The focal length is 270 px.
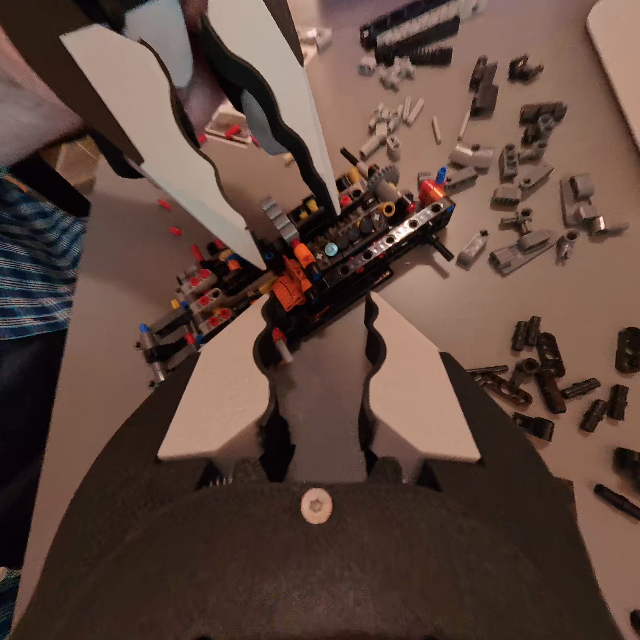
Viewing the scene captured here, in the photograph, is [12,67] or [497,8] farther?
[497,8]

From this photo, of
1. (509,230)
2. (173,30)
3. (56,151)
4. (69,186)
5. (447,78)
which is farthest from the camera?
(56,151)

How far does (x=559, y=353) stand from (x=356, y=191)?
0.140 m

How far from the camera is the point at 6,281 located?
0.230m

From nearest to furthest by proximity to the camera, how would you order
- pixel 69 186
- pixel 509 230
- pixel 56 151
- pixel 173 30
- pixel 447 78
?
pixel 173 30, pixel 509 230, pixel 447 78, pixel 69 186, pixel 56 151

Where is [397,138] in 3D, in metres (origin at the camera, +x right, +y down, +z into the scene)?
(0.058, -0.136, 0.201)

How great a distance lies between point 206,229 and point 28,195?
26.2 cm

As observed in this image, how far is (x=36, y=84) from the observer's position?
0.127 m

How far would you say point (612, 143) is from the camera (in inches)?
6.61

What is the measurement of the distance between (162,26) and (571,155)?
0.236 meters

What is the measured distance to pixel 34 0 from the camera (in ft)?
0.284

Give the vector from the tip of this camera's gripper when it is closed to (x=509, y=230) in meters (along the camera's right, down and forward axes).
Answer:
(0.117, -0.041, 0.014)

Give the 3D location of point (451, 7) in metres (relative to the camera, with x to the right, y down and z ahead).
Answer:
(0.113, -0.268, 0.230)

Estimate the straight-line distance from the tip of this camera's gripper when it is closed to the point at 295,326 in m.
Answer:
0.028

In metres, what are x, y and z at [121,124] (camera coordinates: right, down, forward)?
(-0.075, -0.074, 0.101)

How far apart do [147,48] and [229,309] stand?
4.48 inches

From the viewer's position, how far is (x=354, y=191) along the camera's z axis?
6.43 inches

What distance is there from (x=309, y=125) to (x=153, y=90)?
63mm

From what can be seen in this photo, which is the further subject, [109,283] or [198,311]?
[109,283]

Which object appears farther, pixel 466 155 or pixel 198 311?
pixel 466 155

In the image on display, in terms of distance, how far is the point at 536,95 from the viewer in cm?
19.2

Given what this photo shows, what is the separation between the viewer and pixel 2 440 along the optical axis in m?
0.203

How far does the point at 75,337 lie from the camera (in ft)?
0.746

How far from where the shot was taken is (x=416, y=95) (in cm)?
22.0

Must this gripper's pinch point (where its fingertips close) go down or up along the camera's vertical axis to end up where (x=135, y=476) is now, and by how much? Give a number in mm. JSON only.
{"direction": "down", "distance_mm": 48}

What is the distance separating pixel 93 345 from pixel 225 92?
211 millimetres

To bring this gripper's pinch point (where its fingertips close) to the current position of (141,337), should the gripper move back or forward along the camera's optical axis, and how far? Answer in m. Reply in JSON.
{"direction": "forward", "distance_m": 0.027}
